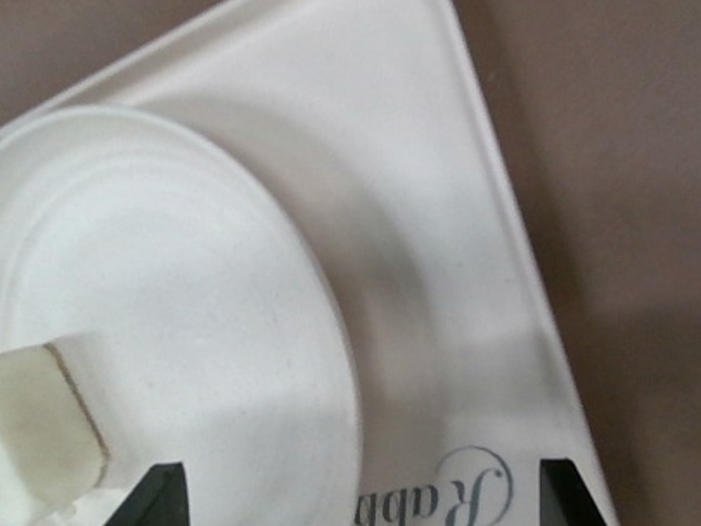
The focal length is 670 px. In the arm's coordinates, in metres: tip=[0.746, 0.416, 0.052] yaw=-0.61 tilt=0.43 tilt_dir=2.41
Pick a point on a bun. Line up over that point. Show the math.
Bun: pixel (14, 431)
Where the gripper would land: (442, 412)
Offset right in the image ~ -0.152 m
Offset up in the image ~ -0.015 m
Image right, in the arm's axes = (cos(yaw), sin(yaw)) = (cos(-0.61), sin(-0.61)) = (0.820, -0.573)
Image up, in the arm's axes = (-sin(yaw), cos(yaw)) = (0.573, 0.820)
Move = offset right * image right + offset up * image up = -0.152 * (0.820, -0.573) + (-0.015) * (0.573, 0.820) = (-0.133, 0.075) m
New position = tip + move = (0.746, 0.416) + (-0.133, 0.075) = (0.613, 0.491) m
Length of the move = sqrt((-0.133)**2 + 0.075**2) = 0.153 m
Lined up to begin with (within 0.02 m)? 0.153 >= 0.02, so no
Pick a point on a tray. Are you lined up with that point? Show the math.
Tray: pixel (421, 163)
Where the gripper would land: (442, 412)
Offset right in the image ~ -0.005 m
Offset up in the image ~ 0.079 m
Image right, in the arm's axes = (cos(yaw), sin(yaw)) = (cos(-0.61), sin(-0.61)) = (0.820, -0.573)
Image up, in the arm's axes = (-sin(yaw), cos(yaw)) = (0.573, 0.820)
Move = offset right * image right + offset up * image up = -0.005 * (0.820, -0.573) + 0.079 * (0.573, 0.820) = (0.041, 0.068) m
New position = tip + move = (0.746, 0.416) + (0.041, 0.068) = (0.787, 0.484) m
Length of the move = sqrt(0.041**2 + 0.068**2) = 0.079 m
Lined up (within 0.02 m)? 0.079 >= 0.02, so no
